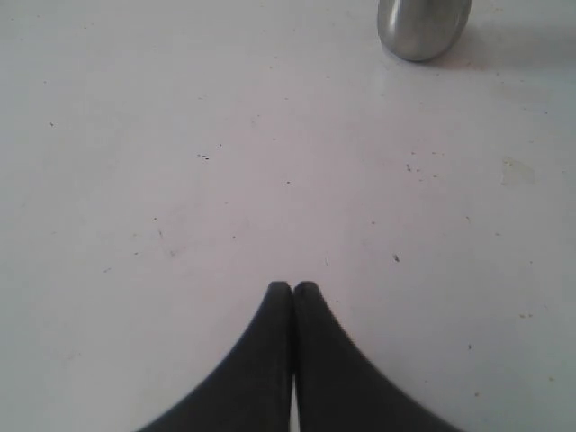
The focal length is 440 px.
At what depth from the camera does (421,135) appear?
13.46 inches

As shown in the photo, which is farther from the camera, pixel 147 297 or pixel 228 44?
pixel 228 44

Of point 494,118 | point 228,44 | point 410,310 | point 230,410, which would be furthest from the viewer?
point 228,44

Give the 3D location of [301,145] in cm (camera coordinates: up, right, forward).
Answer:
(3.8, 1.2, 33.1)

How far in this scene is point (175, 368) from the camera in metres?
0.22

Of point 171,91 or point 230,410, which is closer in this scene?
point 230,410

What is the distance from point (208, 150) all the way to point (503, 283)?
0.698 feet

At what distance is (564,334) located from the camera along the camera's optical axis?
24.3 cm

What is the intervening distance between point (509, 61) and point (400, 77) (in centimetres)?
10.8

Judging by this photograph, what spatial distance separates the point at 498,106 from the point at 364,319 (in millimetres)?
228

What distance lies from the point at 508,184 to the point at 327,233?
137 millimetres

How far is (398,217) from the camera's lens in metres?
0.29

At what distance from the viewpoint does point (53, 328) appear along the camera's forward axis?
0.24 meters

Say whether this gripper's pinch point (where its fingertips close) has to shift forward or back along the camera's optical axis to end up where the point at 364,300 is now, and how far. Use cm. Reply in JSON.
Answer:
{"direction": "forward", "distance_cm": 13.2}

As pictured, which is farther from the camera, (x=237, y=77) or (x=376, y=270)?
(x=237, y=77)

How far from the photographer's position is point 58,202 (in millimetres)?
294

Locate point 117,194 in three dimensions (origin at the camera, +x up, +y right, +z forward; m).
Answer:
(0.001, -0.113, 0.298)

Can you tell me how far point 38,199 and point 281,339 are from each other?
0.27 m

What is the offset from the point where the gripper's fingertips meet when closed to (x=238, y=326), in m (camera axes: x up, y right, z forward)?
(-0.038, -0.027, 0.120)

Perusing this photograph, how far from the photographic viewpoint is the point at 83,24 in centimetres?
44.3

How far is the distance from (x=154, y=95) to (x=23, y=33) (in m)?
0.17

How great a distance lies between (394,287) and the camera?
0.26 meters

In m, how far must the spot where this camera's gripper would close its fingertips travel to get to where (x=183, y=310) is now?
0.14

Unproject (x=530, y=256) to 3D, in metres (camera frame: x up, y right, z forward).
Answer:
(-0.037, 0.150, 0.274)

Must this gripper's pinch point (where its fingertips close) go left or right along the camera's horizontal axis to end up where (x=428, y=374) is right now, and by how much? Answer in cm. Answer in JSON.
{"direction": "right", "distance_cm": 7.0}

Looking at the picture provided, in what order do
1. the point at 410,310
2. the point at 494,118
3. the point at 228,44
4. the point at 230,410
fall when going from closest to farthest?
the point at 230,410 → the point at 410,310 → the point at 494,118 → the point at 228,44

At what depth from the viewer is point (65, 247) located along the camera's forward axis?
0.27m
